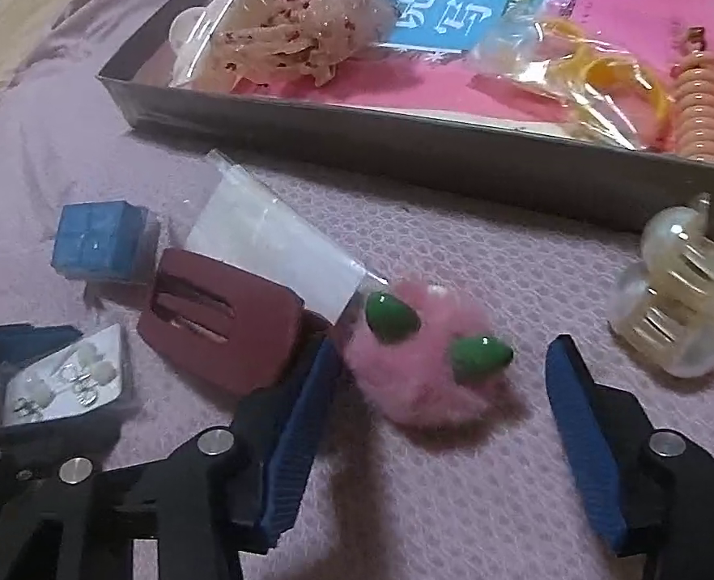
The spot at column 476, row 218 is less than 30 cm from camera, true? Yep
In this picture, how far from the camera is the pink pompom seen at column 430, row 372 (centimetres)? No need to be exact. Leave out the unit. 11
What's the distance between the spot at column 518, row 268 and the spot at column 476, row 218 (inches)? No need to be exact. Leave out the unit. 1
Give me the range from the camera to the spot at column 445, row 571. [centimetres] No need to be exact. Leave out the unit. 11
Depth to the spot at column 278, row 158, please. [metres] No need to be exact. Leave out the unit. 0.19
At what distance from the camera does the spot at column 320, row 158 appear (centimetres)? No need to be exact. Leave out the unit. 18
